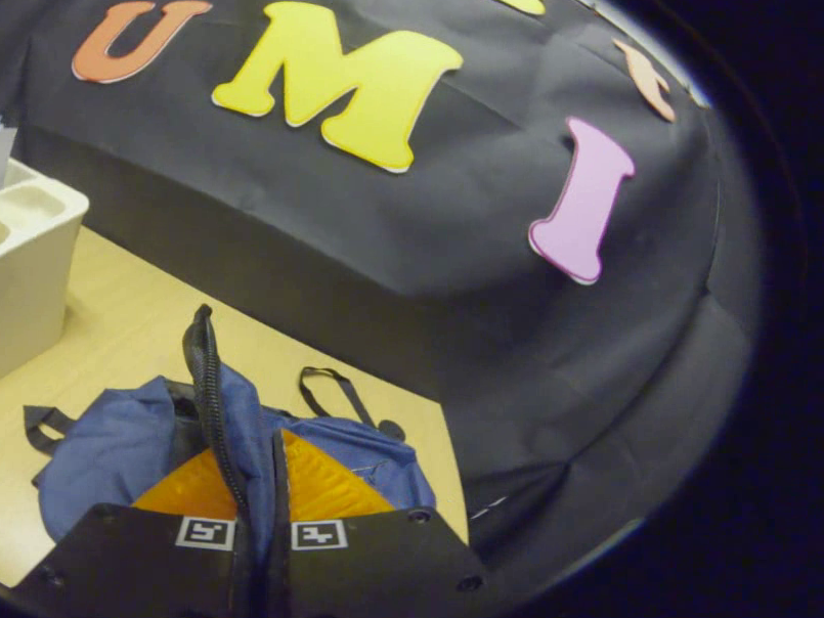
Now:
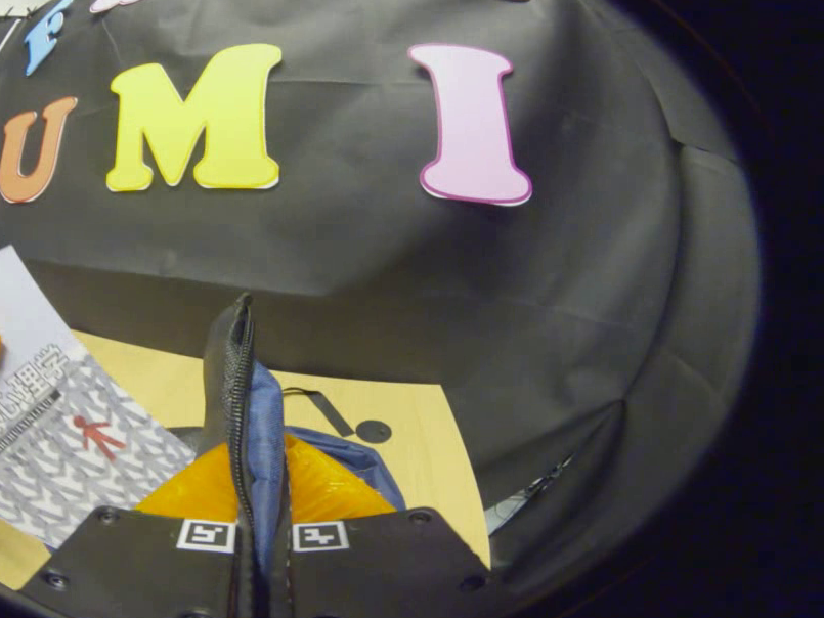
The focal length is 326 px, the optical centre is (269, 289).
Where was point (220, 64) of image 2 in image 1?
[397, 42]
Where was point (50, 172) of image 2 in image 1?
[145, 63]
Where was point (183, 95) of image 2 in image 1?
[346, 50]
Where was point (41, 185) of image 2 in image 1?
[126, 72]
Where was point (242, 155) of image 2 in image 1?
[383, 130]
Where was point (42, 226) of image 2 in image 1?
[107, 112]
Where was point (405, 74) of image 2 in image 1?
[554, 135]
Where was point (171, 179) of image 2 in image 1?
[293, 119]
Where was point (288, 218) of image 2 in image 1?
[399, 208]
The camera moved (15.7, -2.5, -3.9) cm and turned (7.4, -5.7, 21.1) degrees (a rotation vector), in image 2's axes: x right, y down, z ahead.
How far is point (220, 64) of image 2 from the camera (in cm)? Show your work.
In image 1: (397, 42)
Lens distortion: too large to triangulate
Depth by eye ~ 43.0 cm
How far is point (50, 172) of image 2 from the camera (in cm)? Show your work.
In image 1: (145, 63)
Lens distortion: too large to triangulate
Depth by eye ~ 58.3 cm
